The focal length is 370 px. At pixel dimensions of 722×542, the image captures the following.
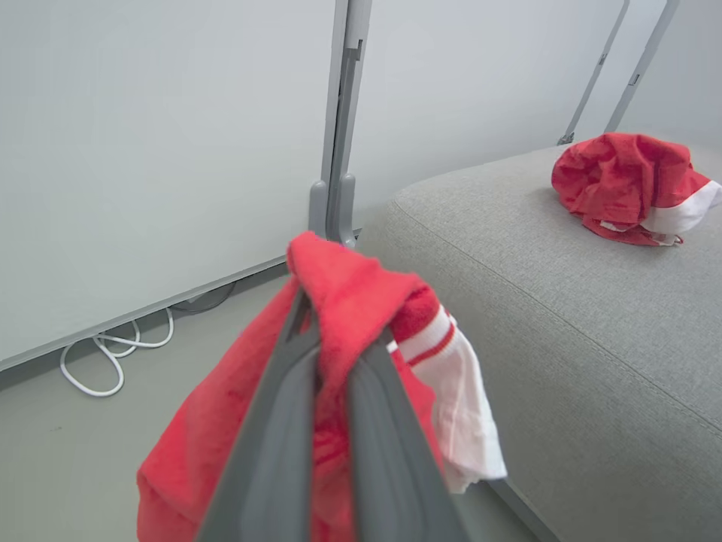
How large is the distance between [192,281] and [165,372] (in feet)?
0.547

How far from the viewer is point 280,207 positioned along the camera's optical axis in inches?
28.27

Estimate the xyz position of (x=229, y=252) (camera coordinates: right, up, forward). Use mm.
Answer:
(-255, 36, 695)

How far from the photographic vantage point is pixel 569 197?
0.482m

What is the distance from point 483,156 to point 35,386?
3.878 ft

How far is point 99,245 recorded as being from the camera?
20.52 inches

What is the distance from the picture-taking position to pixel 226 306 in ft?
2.525

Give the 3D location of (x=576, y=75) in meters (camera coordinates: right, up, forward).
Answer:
(0.680, 0.617, 1.156)

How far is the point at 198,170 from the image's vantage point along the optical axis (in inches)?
22.12

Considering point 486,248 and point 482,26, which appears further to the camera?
point 482,26

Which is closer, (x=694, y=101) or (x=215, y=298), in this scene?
(x=215, y=298)

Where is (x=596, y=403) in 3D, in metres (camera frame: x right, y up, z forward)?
(0.212, -0.119, 0.342)

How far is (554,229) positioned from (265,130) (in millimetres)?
461

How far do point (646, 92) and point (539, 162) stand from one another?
2.745 ft

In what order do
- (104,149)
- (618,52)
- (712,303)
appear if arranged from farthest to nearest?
(618,52) > (104,149) > (712,303)

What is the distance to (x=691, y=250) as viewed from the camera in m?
0.444

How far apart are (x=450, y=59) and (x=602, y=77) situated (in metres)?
0.774

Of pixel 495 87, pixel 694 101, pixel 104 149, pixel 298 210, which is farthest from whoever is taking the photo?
pixel 694 101

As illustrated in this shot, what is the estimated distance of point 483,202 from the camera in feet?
1.647

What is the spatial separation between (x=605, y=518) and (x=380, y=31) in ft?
2.440

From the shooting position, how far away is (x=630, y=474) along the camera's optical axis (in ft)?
1.072

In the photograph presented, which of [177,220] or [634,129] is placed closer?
[177,220]

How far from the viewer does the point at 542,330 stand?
14.79 inches
